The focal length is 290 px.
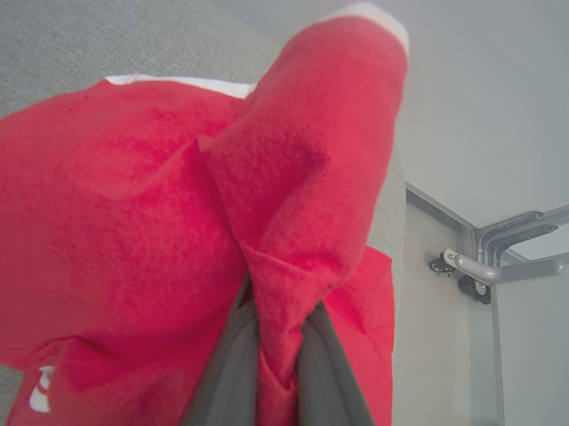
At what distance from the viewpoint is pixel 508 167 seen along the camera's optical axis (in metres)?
0.612

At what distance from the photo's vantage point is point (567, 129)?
0.524 m

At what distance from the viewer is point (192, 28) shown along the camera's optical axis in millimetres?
290

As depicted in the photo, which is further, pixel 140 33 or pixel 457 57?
pixel 457 57

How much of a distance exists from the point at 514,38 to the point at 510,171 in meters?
0.276

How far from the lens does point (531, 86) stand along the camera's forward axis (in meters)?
0.491

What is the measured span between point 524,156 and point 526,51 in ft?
0.702

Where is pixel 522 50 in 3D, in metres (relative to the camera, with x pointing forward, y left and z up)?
(0.457, -0.358, 0.245)

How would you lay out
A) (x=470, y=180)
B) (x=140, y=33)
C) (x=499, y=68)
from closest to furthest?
(x=140, y=33) → (x=499, y=68) → (x=470, y=180)

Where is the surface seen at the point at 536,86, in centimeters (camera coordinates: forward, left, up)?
(48.8, -40.6, 20.4)

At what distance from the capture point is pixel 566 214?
0.659 m

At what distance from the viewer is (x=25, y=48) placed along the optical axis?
19.3 centimetres

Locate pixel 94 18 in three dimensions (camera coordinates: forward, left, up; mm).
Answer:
(235, 152, 156)

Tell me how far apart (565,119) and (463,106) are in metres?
0.167

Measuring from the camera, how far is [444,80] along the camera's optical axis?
0.522 meters

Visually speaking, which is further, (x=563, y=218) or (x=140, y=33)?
(x=563, y=218)

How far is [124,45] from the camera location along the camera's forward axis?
0.236 metres

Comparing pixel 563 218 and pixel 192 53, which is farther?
pixel 563 218

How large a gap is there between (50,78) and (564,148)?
0.762m

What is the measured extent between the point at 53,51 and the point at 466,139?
0.648 meters

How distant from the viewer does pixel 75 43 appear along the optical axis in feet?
0.702

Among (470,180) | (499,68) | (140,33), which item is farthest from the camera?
(470,180)

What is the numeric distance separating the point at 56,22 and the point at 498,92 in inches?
23.93
